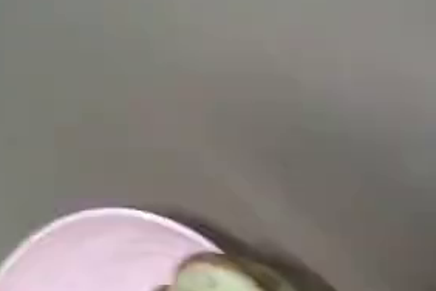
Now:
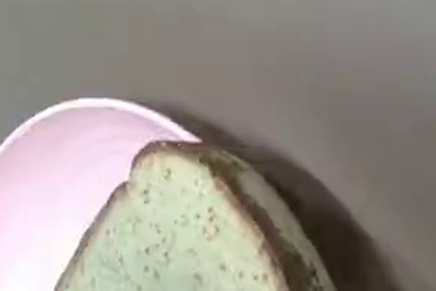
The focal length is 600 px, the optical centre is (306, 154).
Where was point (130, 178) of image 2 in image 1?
[173, 283]
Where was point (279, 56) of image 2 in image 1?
[294, 177]
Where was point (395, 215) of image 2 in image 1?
out of view
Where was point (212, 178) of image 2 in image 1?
[256, 289]
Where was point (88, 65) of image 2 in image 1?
[107, 168]
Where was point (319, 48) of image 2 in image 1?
[330, 174]
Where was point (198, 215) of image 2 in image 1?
out of view
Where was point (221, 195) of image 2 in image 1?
out of view
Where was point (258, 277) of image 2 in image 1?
out of view
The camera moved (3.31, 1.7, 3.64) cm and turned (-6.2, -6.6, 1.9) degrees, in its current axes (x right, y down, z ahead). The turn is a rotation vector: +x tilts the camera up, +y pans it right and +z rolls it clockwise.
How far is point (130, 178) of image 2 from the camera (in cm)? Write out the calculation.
In image 1: (173, 283)
Lens distortion: small
With the camera's turn undone = (173, 283) rotated by (6.2, 6.6, -1.9) degrees = (249, 218)
Shift in x = 249 - 130 = 119 px
Pixels from centre = 249 - 306 = -57 px
Depth = (focal length * move right - pixels from centre * move ahead) / shift = (600 * 3.31 - (-57) * 3.64) / 119 = (1986 - (-207.48)) / 119 = 2193.48 / 119 = 18.4 cm
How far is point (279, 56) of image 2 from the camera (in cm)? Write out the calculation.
In image 1: (294, 177)
Lens distortion: small
With the camera's turn undone = (294, 177) rotated by (6.2, 6.6, -1.9) degrees = (363, 111)
Shift in x = 363 - 279 = 84 px
Pixels from centre = 363 - 306 = 57 px
Depth = (focal length * move right - pixels from centre * move ahead) / shift = (600 * 3.31 - 57 * 3.64) / 84 = (1986 - 207.48) / 84 = 1778.52 / 84 = 21.2 cm
